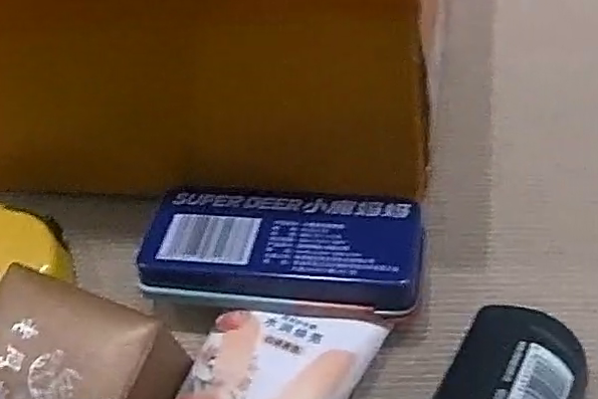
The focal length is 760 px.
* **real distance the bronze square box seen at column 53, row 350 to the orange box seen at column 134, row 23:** 9 centimetres
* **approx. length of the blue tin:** 9 centimetres
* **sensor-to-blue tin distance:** 22 centimetres
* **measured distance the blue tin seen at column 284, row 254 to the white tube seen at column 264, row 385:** 4 centimetres
